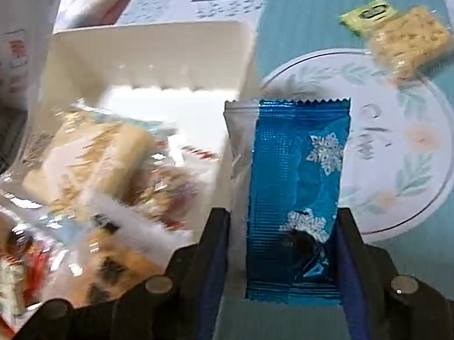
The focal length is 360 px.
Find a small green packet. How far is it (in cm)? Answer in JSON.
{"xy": [370, 15], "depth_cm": 37.7}
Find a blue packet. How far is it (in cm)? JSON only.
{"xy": [299, 140], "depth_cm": 11.6}
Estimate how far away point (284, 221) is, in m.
0.110
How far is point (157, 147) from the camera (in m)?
0.311
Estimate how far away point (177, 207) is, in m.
0.264
